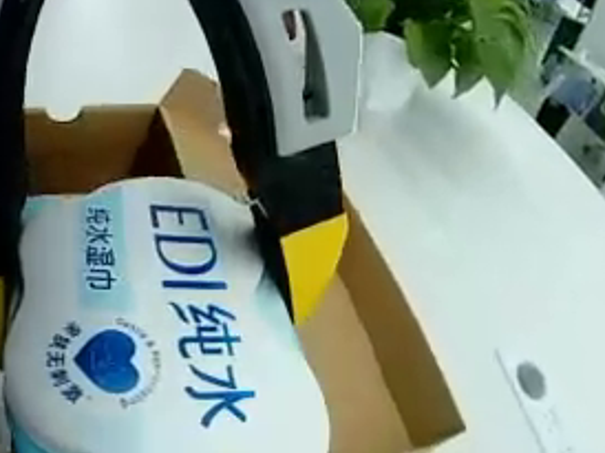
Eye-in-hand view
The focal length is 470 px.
Operator: Camera distance of point (113, 378) (centimeters)?
Robot: about 8.7cm
Operator: Camera-to-point (208, 177) range (centimeters)?
Robot: about 32.2cm
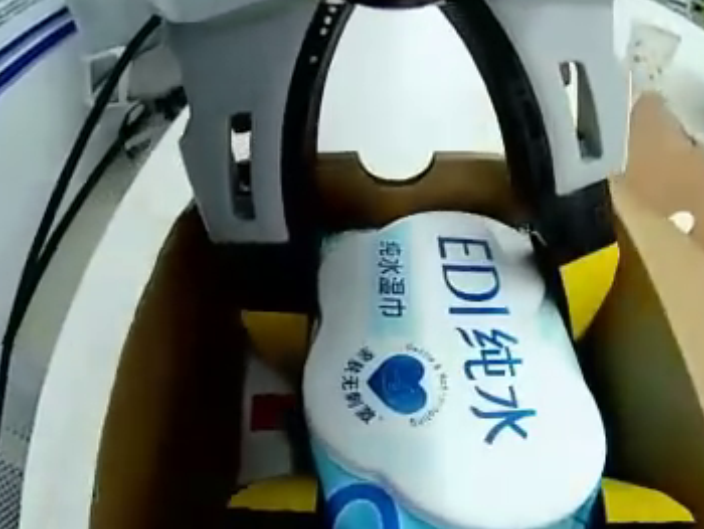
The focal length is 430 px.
Operator: Camera distance of point (564, 391) (centimeters)?
Robot: about 9.2cm
Operator: Camera-to-point (294, 171) range (centimeters)?
Robot: about 10.4cm
